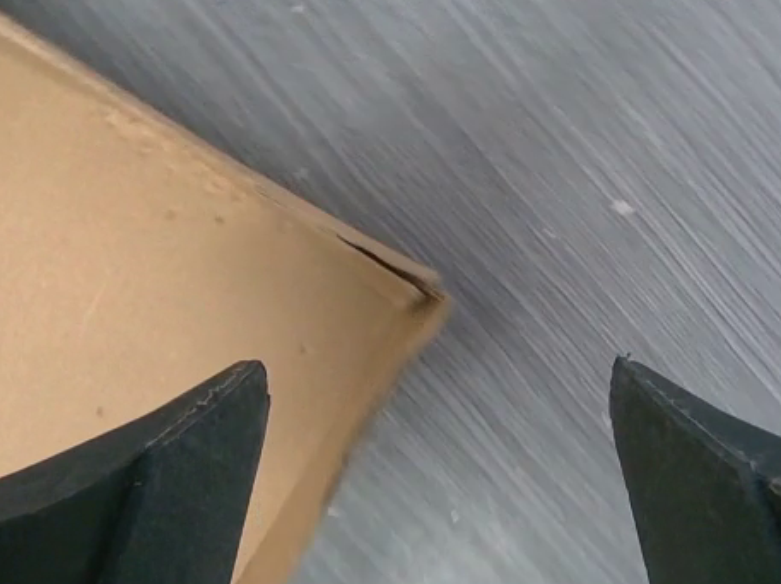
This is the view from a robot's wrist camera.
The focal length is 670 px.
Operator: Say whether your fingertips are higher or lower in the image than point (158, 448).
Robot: higher
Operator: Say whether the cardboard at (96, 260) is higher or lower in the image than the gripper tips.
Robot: higher
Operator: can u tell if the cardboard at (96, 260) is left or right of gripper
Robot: left
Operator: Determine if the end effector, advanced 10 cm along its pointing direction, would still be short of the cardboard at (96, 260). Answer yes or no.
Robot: no
